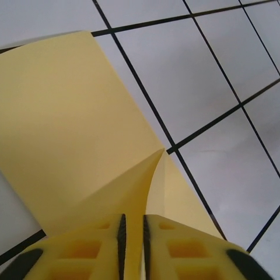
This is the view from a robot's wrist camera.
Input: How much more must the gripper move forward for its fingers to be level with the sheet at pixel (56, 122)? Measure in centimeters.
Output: 6 centimeters
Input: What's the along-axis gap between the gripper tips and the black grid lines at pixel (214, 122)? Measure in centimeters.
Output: 12 centimeters
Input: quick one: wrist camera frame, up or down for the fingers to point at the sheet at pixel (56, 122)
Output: up
